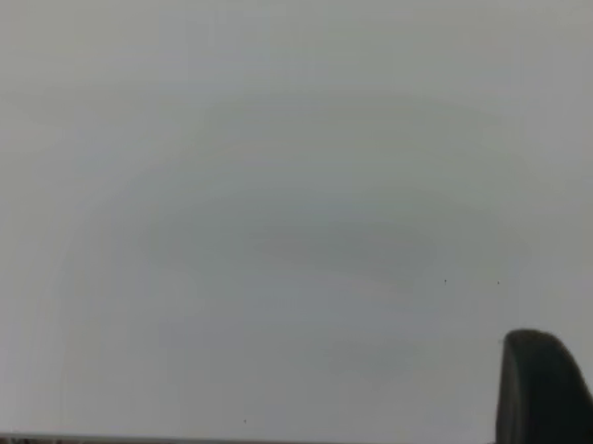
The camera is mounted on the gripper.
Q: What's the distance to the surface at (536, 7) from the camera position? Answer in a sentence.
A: The surface at (536, 7) is at a depth of 56.8 centimeters.
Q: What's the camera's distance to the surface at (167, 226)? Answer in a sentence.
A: The depth of the surface at (167, 226) is 50.4 centimeters.
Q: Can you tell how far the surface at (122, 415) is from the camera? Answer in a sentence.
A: In camera coordinates, the surface at (122, 415) has a depth of 45.5 centimeters.
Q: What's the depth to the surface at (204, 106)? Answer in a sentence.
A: The distance from the camera to the surface at (204, 106) is 54.1 centimeters.
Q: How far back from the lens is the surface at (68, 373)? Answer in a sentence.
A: The camera sees the surface at (68, 373) at a depth of 46.6 centimeters.
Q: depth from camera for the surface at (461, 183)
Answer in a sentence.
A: The estimated depth of the surface at (461, 183) from the camera is 51.0 centimeters.
